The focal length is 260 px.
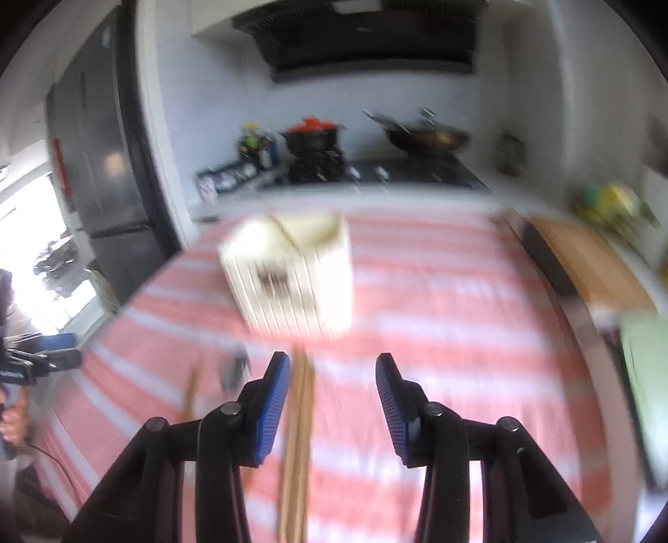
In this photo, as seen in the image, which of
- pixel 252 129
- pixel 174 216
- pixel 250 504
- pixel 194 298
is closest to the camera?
pixel 250 504

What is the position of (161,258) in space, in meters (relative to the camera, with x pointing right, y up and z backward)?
(-0.718, 0.067, -0.923)

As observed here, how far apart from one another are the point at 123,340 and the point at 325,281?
0.418 meters

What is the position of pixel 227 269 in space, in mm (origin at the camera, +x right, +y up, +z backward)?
(-134, 4, -312)

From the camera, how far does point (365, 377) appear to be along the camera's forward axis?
28.9 centimetres

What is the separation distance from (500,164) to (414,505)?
3.876 ft

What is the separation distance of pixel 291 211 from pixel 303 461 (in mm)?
650

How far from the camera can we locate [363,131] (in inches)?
42.23

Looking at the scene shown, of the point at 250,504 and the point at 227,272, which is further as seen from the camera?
the point at 227,272

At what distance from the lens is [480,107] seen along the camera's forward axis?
85.4 cm

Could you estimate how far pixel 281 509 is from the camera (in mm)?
164

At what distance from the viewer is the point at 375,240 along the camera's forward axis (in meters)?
0.555

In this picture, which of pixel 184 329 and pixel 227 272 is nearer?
pixel 227 272

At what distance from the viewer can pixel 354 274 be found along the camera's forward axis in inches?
18.12

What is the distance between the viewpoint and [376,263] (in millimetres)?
483

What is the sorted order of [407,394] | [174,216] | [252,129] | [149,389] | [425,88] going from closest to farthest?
[407,394], [149,389], [174,216], [425,88], [252,129]

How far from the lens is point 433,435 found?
0.063 meters

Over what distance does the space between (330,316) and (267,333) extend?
103mm

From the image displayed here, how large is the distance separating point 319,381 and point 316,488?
0.425 feet

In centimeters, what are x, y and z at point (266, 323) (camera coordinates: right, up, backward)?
(-9.5, -7.2, -35.6)

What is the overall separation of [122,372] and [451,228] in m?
0.741

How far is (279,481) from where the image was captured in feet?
0.625
